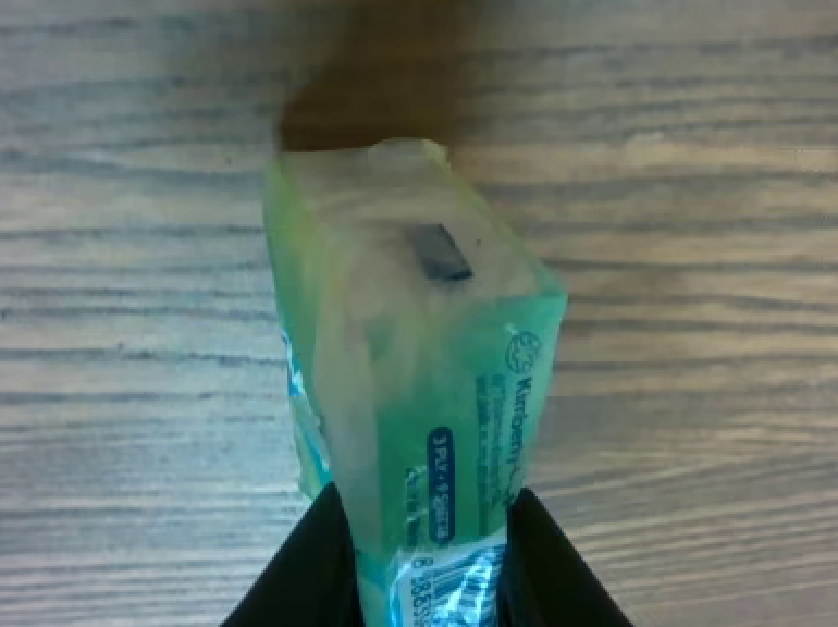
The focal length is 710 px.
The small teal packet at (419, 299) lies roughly 0.041 m from the fingertips.
